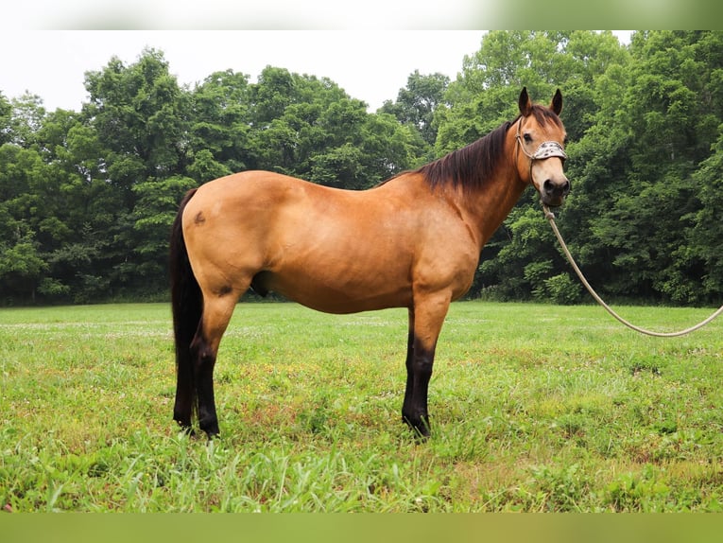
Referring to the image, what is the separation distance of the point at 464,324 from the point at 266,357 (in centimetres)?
646

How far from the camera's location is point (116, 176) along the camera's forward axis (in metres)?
24.3

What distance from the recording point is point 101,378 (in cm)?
527

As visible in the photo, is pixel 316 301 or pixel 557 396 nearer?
pixel 316 301

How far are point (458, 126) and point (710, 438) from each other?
25.4 meters

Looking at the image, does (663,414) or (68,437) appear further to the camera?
(663,414)

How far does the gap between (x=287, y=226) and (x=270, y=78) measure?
3379cm

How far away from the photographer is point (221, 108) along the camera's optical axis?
30445mm

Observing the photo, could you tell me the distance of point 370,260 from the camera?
3.63 meters

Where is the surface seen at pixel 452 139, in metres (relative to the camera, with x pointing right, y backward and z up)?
(5.34, -27.35, 7.75)

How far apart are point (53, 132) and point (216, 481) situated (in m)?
28.9

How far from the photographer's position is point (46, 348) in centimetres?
748

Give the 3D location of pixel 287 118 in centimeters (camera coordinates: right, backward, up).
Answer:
(-481, -3035, 996)

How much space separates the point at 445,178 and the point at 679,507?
274 cm

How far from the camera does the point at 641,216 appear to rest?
70.1ft

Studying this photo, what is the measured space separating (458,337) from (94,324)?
9.09 meters

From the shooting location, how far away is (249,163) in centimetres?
2862

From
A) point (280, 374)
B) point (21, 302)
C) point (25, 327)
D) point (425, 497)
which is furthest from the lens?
point (21, 302)

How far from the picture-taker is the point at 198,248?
3.50m

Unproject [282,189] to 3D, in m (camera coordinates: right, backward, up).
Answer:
(-0.62, -3.64, 0.64)

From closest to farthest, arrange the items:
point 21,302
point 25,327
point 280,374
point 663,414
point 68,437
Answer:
1. point 68,437
2. point 663,414
3. point 280,374
4. point 25,327
5. point 21,302

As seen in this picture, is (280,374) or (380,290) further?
(280,374)

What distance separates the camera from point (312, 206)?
12.0 ft
